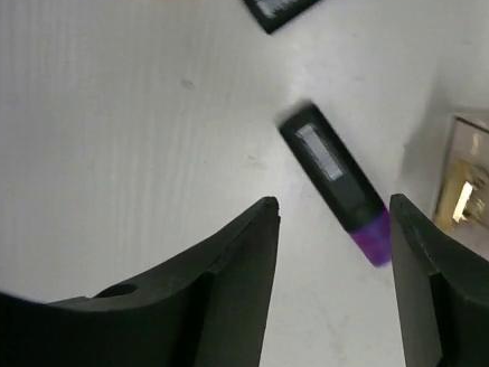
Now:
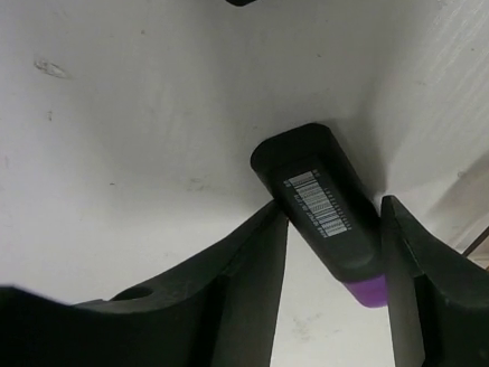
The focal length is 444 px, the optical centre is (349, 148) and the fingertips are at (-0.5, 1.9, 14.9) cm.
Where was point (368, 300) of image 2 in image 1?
[371, 254]
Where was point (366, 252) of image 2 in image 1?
[359, 196]
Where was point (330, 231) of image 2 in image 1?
[331, 173]
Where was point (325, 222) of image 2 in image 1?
[326, 166]
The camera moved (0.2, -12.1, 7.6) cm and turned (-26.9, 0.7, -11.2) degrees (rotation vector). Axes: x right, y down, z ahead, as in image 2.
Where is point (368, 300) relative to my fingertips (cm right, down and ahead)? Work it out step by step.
In image 1: (371, 254)
Lens distortion: small
With the camera's turn undone = (371, 254) rotated by (26.9, -0.7, 11.2) degrees = (365, 45)
Disparity in y = 45 - 300 = -255 px
Pixels from centre = 45 - 148 = -103 px
Depth = (focal length * move down - pixels from centre * move ahead) / disparity = (444 * (-12.1) - (-103) * 7.6) / (-255) = (-5372.4 - (-782.8)) / (-255) = -4589.6 / (-255) = 18.0 cm
Right of the camera = (x - centre x) * depth / focal length = (368 - 349) * 18.0 / 444 = 0.8 cm
Down from the camera = (y - centre y) * depth / focal length = (300 - 148) * 18.0 / 444 = 6.2 cm
Offset = (right, down, depth) - fingertips = (0.8, 6.2, 18.0) - (-0.5, 1.9, 14.9) = (1.3, 4.3, 3.1) cm
Between the fingers? no
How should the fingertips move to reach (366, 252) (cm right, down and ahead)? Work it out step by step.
In image 1: (359, 196)
Lens distortion: small
With the camera's turn undone = (359, 196) rotated by (26.9, -0.7, 11.2) degrees = (365, -18)
Disparity in y = -18 - 252 = -270 px
Pixels from centre = -18 - 148 = -166 px
Depth = (focal length * move down - pixels from centre * move ahead) / disparity = (444 * (-12.1) - (-166) * 7.6) / (-270) = (-5372.4 - (-1261.6)) / (-270) = -4110.8 / (-270) = 15.2 cm
Right of the camera = (x - centre x) * depth / focal length = (366 - 349) * 15.2 / 444 = 0.6 cm
Down from the camera = (y - centre y) * depth / focal length = (252 - 148) * 15.2 / 444 = 3.6 cm
Offset = (right, down, depth) - fingertips = (0.6, 3.6, 15.2) - (-0.5, 1.9, 14.9) = (1.1, 1.7, 0.3) cm
Between the fingers? maybe
